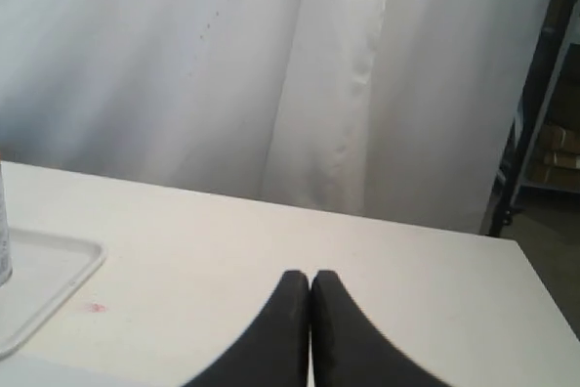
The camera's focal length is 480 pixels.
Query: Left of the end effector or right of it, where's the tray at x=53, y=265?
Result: left
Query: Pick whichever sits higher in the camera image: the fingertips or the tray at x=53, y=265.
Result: the tray at x=53, y=265
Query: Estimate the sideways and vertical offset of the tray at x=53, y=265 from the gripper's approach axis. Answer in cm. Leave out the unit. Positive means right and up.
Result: (-24.6, -15.7)
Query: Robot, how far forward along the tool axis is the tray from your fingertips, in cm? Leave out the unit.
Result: 33.1
